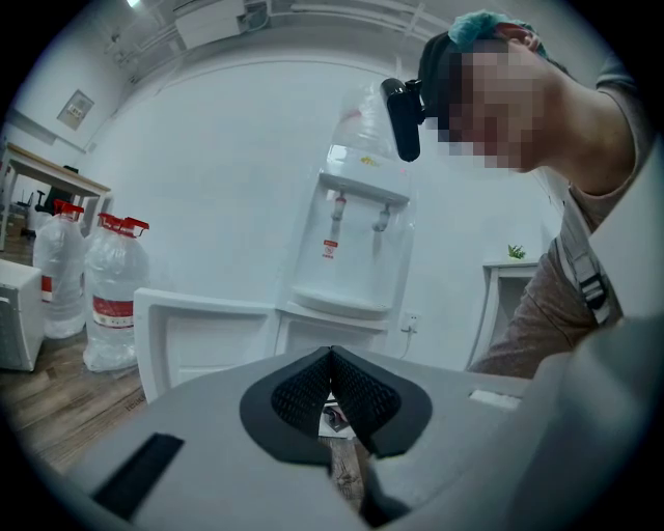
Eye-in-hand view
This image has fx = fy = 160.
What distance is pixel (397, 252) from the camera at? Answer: Around 381mm.
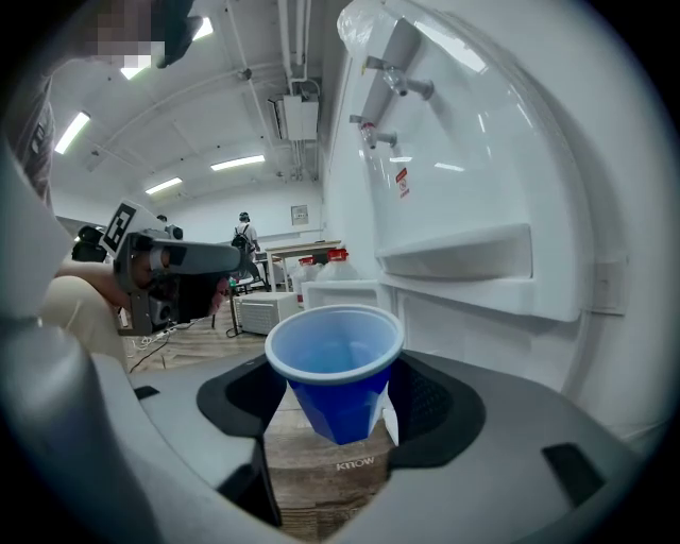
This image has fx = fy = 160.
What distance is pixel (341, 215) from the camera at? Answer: Around 2053mm.
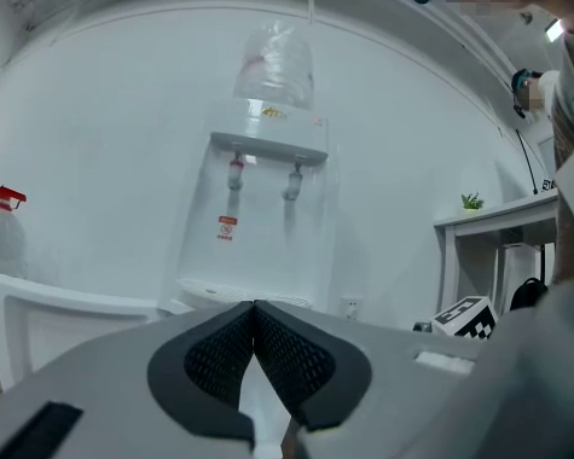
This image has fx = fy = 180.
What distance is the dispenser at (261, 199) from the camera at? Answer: Around 350mm.
